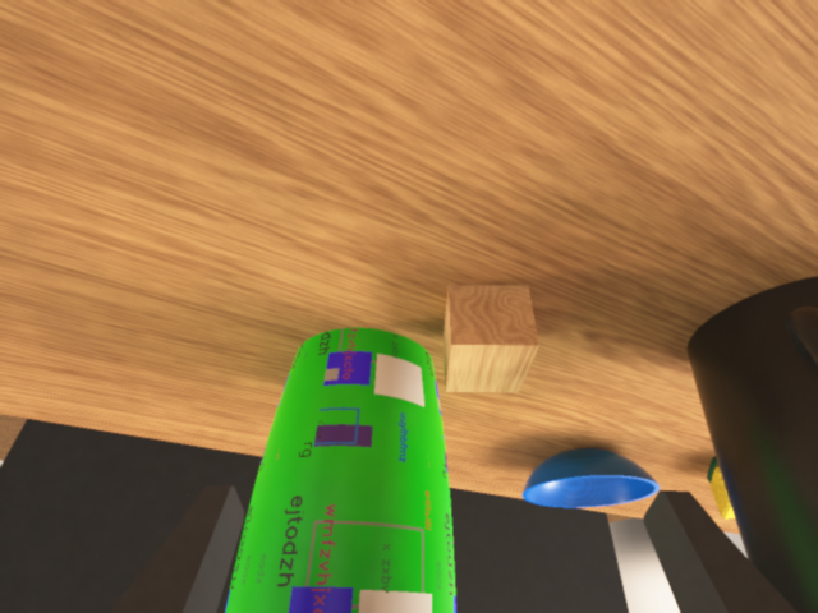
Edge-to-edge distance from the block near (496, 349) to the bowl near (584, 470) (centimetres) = 14.5
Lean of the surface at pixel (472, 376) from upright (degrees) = 90
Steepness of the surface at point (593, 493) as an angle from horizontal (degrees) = 57
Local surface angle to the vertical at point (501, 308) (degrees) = 0
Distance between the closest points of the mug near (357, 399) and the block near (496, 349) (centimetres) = 0.9
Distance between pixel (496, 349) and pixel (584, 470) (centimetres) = 18.6
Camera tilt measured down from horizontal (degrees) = 36
